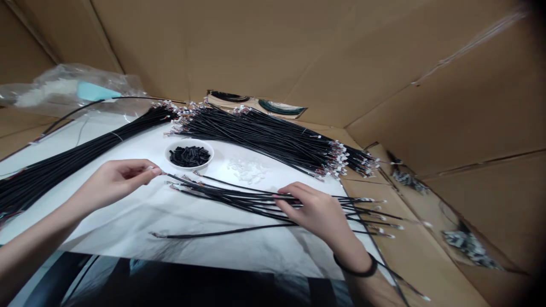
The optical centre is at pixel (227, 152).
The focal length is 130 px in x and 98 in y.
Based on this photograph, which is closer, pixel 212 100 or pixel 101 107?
pixel 101 107

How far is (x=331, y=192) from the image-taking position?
37.0cm

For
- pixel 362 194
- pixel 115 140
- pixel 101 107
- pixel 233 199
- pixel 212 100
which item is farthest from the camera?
pixel 212 100

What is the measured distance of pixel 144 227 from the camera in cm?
24.5

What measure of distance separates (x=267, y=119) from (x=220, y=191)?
1.252ft

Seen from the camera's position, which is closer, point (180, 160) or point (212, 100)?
point (180, 160)

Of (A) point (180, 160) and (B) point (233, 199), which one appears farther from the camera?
(A) point (180, 160)

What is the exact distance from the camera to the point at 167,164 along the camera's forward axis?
348 mm

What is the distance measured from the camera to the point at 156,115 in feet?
1.414

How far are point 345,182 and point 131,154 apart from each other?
24.00 inches

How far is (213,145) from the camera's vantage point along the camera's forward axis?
1.352 ft

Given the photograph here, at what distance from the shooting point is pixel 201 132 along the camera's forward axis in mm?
426

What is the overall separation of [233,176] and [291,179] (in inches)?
6.57

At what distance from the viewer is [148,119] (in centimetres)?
41.2

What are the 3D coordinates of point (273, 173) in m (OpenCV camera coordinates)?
(0.130, 0.077, 0.381)

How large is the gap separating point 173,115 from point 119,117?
0.152 metres

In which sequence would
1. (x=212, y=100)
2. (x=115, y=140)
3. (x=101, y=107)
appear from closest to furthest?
(x=115, y=140)
(x=101, y=107)
(x=212, y=100)

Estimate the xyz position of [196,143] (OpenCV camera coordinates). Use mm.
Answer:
(-88, -37, 382)

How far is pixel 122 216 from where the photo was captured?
25.4 centimetres

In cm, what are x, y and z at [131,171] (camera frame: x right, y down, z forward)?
(-15.2, 3.8, 21.3)

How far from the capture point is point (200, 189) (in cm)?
30.8

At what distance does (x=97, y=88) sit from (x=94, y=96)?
3.2 cm

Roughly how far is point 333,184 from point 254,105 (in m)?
0.513
